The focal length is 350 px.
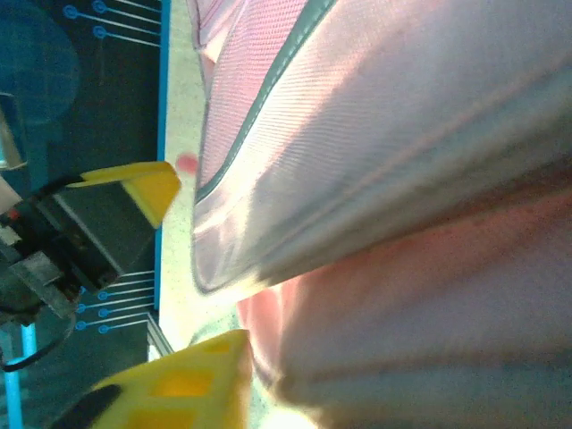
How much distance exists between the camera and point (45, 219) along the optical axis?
19.7cm

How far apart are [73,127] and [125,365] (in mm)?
492

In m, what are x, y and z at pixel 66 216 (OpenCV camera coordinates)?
(-0.123, -0.001, 0.194)

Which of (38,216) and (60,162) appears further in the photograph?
(60,162)

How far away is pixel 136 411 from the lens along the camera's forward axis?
0.058 m

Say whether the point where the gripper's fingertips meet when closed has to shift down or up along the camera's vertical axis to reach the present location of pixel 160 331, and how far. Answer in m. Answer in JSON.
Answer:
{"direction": "down", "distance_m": 0.184}

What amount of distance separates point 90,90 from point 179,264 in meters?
0.323

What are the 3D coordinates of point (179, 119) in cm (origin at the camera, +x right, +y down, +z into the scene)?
(-16.5, -15.0, 53.1)

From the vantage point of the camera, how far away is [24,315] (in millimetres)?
219

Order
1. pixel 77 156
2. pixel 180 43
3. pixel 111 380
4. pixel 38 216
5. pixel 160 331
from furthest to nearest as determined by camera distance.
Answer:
pixel 160 331 → pixel 77 156 → pixel 180 43 → pixel 38 216 → pixel 111 380

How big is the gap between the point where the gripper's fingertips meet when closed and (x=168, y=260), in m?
0.557

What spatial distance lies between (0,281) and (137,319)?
0.568 metres

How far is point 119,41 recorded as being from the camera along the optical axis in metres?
0.578

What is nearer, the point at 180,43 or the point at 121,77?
the point at 180,43

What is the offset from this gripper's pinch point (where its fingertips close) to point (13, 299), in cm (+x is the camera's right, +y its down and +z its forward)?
(-16.8, 1.5, 11.8)

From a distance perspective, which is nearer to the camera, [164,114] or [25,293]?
[25,293]

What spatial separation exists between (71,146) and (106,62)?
15.1 cm

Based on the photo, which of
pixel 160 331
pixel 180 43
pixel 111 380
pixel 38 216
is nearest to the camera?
pixel 111 380

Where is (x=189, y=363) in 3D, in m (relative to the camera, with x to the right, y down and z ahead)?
(-0.020, 0.030, 0.072)

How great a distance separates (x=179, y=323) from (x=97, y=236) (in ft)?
1.381

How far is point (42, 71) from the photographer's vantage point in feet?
1.739

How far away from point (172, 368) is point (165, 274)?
0.592 metres

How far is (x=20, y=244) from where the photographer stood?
19.4 centimetres

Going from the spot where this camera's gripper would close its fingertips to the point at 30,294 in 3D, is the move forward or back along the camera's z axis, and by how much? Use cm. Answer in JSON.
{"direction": "forward", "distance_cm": 12.1}

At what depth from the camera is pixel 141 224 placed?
210 mm

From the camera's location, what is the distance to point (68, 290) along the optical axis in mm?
203

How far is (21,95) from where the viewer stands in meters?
0.523
